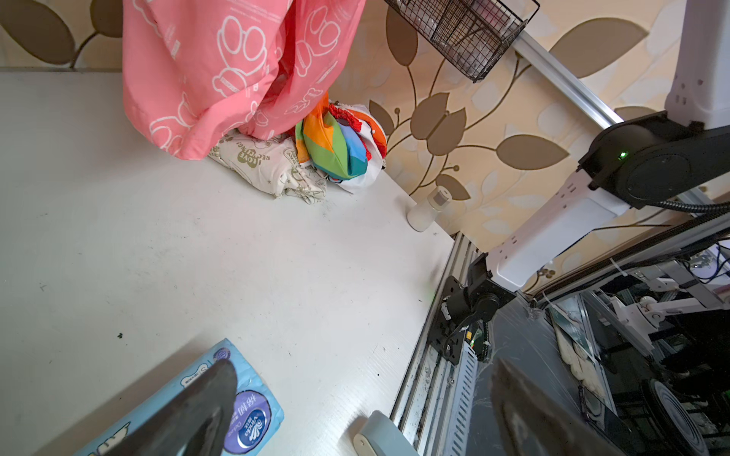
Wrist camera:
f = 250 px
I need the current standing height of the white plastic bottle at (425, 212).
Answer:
11.2 centimetres.
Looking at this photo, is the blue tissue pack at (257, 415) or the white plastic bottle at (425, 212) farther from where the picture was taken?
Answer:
The white plastic bottle.
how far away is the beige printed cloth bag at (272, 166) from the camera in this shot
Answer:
43.6 centimetres.
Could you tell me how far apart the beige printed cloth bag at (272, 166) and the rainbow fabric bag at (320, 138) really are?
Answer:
9.8 centimetres.
